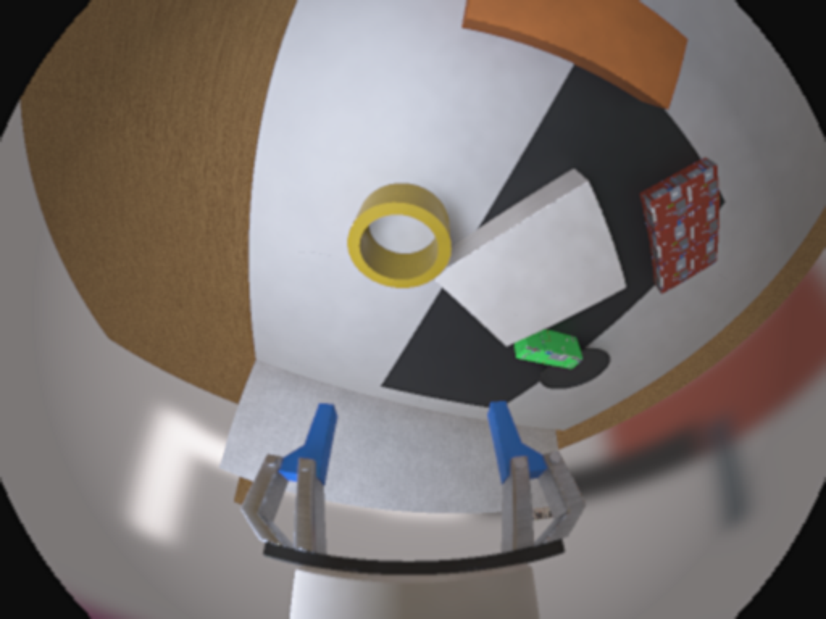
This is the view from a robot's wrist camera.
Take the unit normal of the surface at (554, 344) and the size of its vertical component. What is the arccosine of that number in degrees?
89
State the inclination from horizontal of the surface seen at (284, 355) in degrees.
0
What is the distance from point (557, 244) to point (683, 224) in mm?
189
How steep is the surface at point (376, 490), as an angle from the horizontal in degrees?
90
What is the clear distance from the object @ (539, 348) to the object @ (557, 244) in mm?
9
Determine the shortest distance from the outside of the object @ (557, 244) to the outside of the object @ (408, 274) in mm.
5
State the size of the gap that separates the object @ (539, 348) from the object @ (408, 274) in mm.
182
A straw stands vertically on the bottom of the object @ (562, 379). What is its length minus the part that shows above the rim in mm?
11
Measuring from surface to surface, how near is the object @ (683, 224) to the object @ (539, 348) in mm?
164
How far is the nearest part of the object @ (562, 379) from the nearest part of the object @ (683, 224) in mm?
157
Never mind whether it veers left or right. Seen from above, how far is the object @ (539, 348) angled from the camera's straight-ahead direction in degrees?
77
